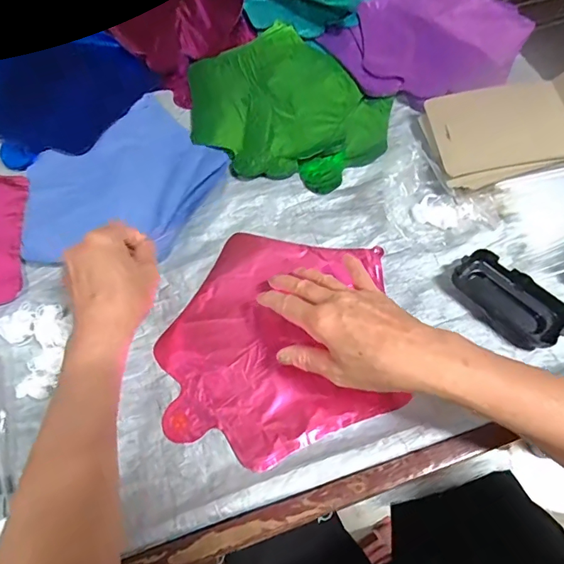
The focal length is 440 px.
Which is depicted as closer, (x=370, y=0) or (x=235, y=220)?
(x=235, y=220)

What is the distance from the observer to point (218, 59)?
0.62 meters

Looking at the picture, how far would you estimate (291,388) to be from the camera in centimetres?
41.8

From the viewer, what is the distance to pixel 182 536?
35.8cm

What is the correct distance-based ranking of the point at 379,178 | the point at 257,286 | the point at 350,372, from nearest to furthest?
the point at 350,372 < the point at 257,286 < the point at 379,178

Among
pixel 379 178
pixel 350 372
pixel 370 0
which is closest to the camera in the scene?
pixel 350 372

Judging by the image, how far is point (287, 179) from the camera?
528 mm

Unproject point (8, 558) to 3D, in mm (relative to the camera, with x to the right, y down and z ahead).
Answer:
(-158, 160, 254)

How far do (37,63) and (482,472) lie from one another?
78.3cm

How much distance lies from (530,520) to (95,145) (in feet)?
2.27

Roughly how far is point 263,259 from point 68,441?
0.851ft

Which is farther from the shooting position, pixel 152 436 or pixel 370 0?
pixel 370 0

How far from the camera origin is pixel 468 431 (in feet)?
1.25

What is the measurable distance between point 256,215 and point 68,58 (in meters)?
0.37

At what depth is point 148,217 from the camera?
50.4 cm

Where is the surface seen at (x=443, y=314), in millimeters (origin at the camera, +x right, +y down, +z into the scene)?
(165, 33, 449)

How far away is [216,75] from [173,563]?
56.3 cm

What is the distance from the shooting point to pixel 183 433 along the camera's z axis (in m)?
0.40

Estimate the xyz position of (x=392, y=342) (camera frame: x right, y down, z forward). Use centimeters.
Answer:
(8.3, 4.5, 32.8)

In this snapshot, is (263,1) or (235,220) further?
(263,1)

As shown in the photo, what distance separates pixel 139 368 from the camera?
1.401ft

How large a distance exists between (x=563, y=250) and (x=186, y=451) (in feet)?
1.38

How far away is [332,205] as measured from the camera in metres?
0.51
